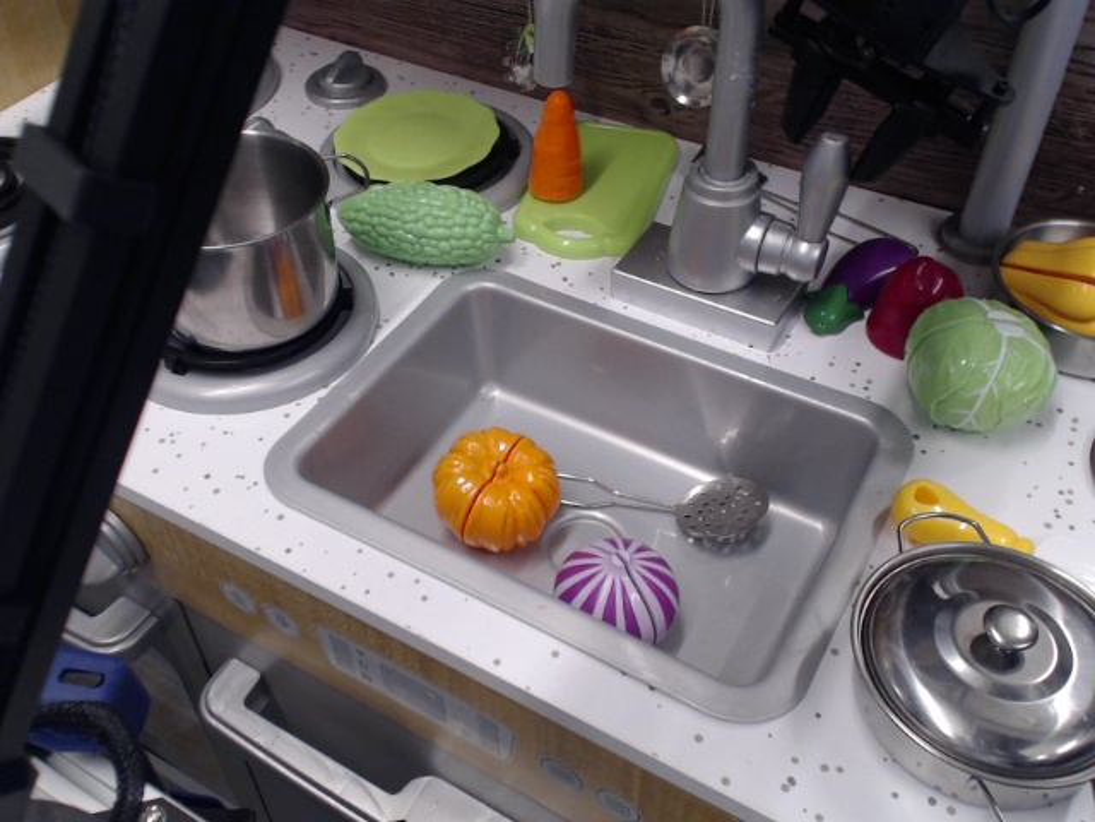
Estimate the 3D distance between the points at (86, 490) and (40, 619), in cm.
2.7
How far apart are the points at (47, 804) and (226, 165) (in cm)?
19.2
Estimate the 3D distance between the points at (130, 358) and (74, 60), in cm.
4.6
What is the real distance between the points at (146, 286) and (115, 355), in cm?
1.2
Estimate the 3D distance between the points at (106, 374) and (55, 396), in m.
0.009
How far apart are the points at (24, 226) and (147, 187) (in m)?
0.023
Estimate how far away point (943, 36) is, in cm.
42.9
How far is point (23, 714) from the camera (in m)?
0.192
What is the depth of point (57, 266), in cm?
15.8
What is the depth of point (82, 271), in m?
0.155
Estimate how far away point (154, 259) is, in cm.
16.4
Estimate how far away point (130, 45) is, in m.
0.148
